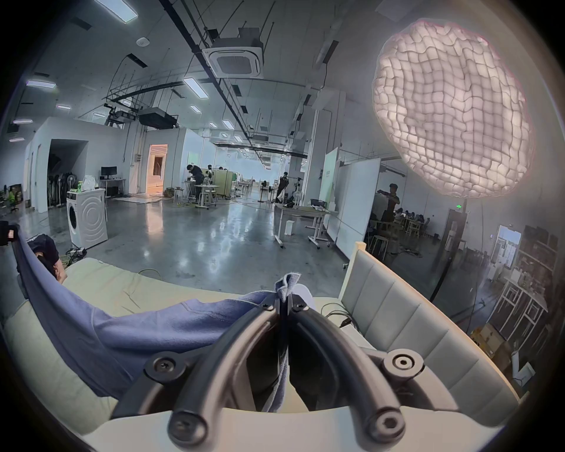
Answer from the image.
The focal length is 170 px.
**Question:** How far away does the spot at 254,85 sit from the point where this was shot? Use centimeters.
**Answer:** ~484.0 cm

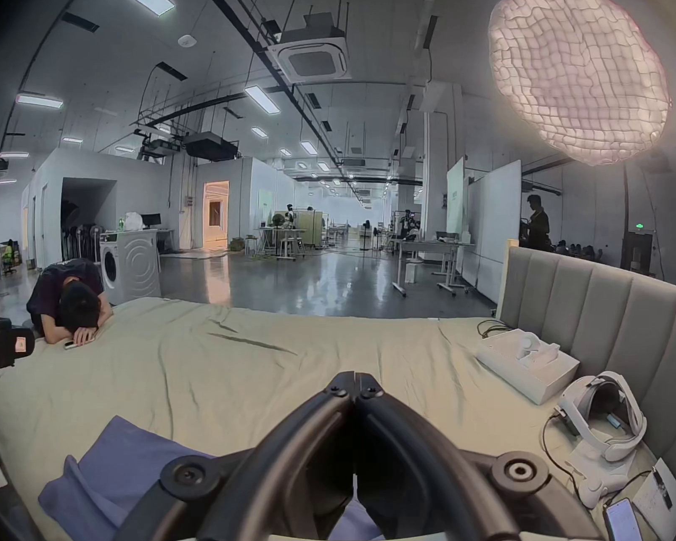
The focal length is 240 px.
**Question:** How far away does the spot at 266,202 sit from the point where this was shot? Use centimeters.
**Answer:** ~749.0 cm

